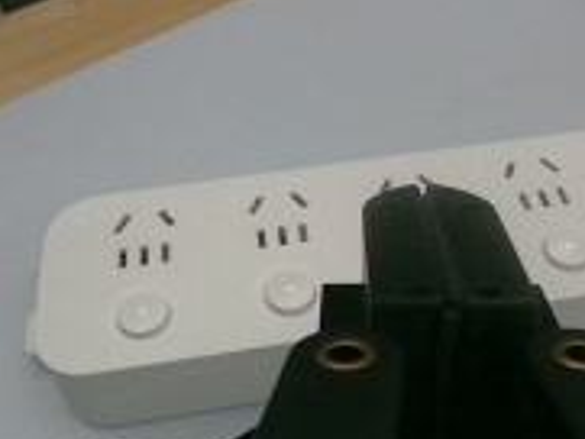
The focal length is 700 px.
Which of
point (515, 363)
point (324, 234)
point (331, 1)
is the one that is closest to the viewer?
point (515, 363)

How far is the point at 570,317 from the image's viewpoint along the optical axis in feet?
0.667

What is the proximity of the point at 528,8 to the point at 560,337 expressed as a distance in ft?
1.011

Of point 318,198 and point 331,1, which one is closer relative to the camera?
point 318,198

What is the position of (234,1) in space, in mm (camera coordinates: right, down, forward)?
(-28, -109, 370)

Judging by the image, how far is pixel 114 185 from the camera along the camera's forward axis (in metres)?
0.289

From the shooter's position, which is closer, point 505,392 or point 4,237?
point 505,392

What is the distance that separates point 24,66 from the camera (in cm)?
37.8

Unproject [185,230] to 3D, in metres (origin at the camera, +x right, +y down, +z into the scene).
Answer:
(-0.033, 0.004, 0.225)

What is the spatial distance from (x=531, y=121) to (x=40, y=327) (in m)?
0.206

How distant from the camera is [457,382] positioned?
8.0 cm

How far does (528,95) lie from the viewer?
303 mm

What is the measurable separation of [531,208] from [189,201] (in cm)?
11.1

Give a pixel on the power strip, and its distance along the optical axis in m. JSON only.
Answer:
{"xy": [221, 279], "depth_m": 0.211}

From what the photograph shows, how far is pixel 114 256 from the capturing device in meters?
0.221

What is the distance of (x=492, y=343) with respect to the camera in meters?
0.078

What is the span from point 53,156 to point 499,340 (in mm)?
259

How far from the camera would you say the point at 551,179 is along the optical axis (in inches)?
8.95
